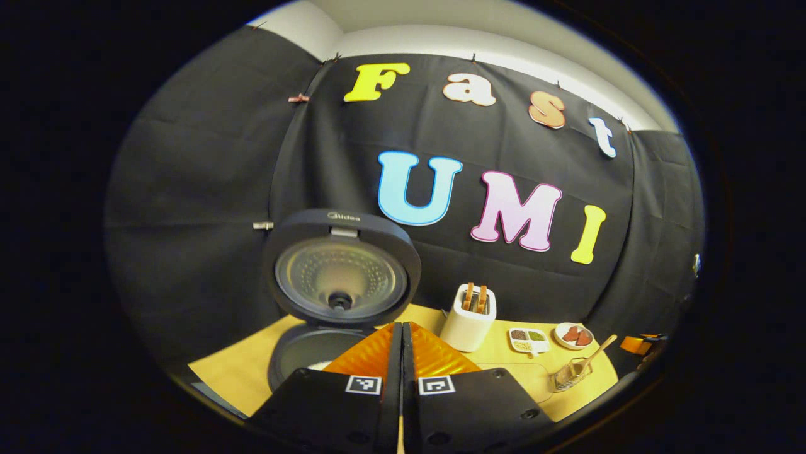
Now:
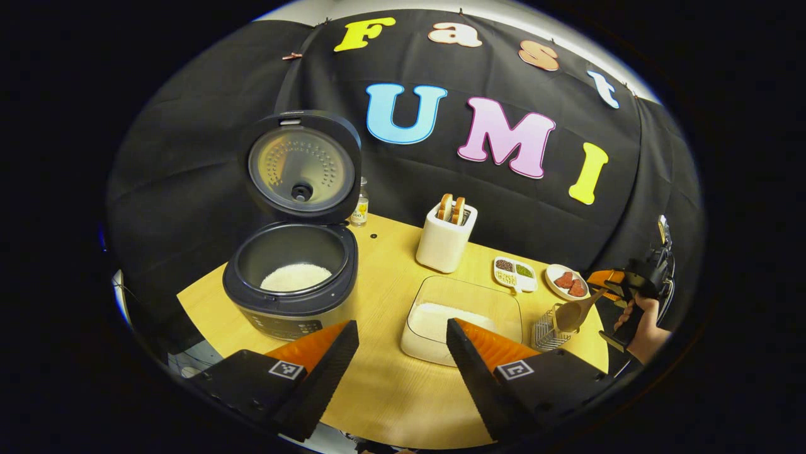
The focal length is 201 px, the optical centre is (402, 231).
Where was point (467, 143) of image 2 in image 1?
[480, 223]
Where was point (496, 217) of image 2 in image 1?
[505, 290]
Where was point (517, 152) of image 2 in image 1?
[527, 229]
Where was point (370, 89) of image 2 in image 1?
[383, 158]
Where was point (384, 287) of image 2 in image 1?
hidden
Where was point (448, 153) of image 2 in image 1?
[460, 234]
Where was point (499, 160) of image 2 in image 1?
[509, 238]
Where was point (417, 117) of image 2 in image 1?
[432, 195]
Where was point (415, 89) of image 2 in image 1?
[430, 161]
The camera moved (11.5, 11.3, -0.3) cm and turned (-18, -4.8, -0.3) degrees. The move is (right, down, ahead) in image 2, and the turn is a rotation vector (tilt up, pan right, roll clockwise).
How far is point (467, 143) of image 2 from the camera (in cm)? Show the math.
In image 1: (480, 223)
Lens distortion: too large to triangulate
Estimated depth ≈ 65.3 cm
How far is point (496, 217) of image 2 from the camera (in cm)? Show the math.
In image 1: (505, 290)
Lens distortion: too large to triangulate
Estimated depth ≈ 74.3 cm
